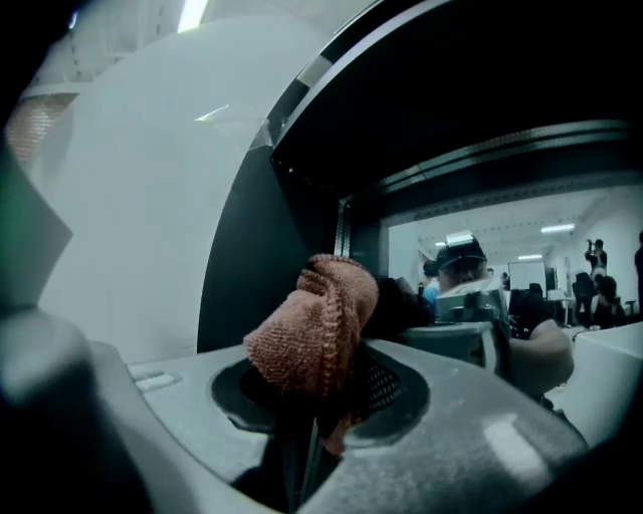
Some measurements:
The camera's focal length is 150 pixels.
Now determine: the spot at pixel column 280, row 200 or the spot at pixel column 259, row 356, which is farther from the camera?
spot at pixel column 280, row 200

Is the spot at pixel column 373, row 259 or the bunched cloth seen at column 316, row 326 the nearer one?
bunched cloth seen at column 316, row 326

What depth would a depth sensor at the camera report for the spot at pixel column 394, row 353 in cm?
7.0

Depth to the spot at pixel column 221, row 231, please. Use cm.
9.2

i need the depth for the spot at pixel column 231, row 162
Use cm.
10.1

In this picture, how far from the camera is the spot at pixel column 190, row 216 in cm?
8.4

